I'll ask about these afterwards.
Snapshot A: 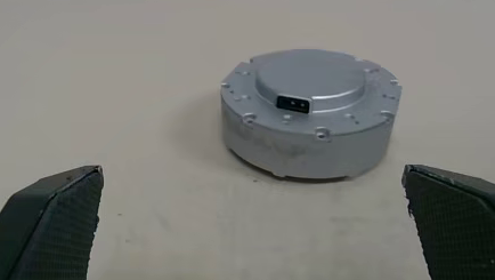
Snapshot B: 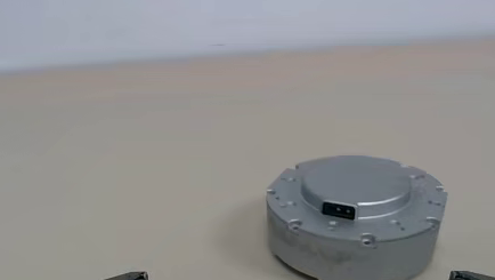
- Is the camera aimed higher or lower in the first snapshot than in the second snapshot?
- lower
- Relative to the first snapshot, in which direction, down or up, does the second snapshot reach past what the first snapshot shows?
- up
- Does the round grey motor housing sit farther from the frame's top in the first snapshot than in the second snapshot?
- no
